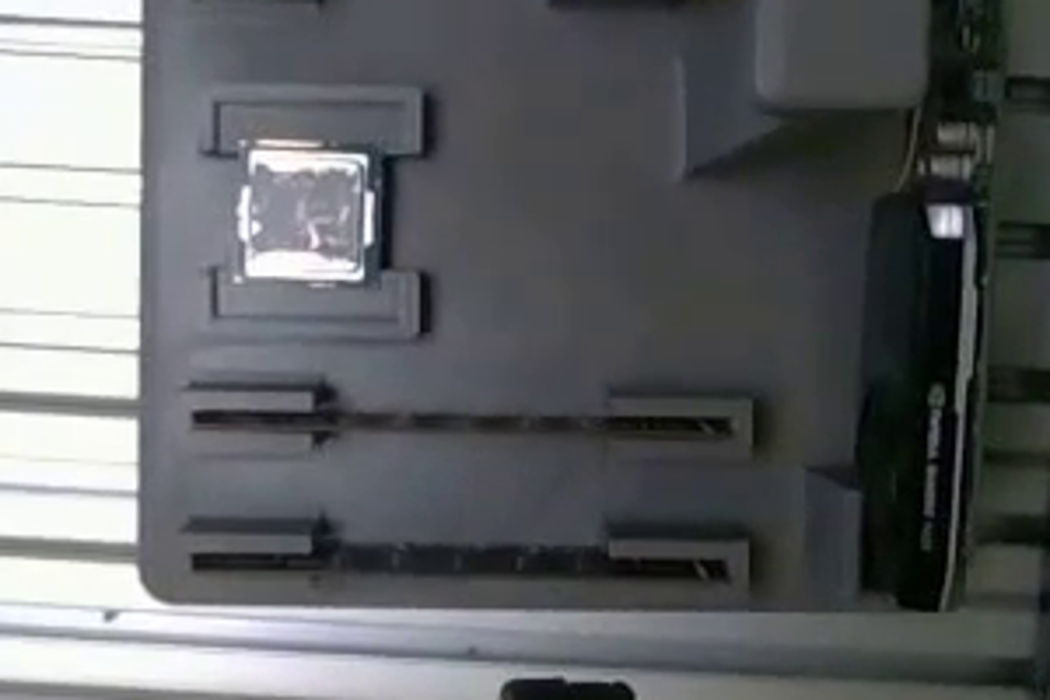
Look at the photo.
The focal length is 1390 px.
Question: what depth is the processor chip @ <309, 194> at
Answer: 35 cm.

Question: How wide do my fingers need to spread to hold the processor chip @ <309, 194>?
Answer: 4 cm.

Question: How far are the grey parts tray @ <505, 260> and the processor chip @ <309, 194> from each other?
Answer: 5 cm.

